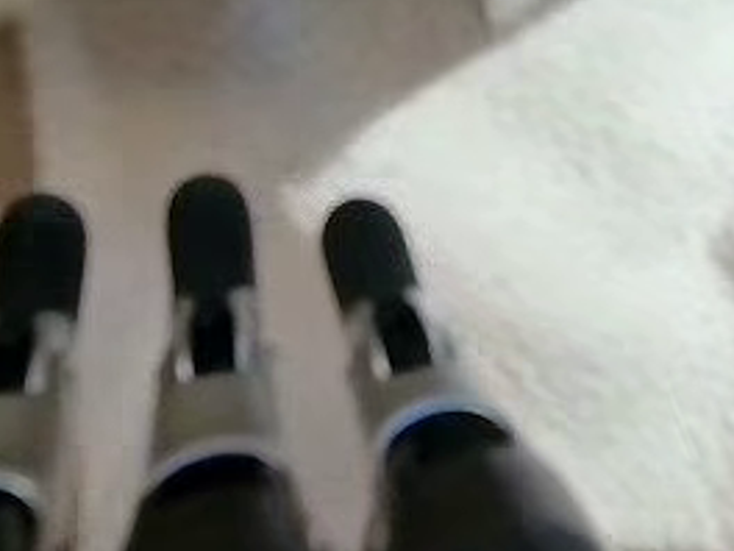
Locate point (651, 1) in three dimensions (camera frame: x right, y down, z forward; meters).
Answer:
(0.089, -0.086, 0.252)

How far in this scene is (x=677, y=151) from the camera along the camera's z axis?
249mm

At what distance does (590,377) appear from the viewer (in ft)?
0.800

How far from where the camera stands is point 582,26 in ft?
0.815

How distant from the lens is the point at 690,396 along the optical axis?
0.248m

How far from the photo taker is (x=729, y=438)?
0.821 ft

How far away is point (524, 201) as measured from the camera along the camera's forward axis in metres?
0.248

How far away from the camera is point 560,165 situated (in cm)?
24.8

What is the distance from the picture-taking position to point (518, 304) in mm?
243

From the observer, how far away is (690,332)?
249mm
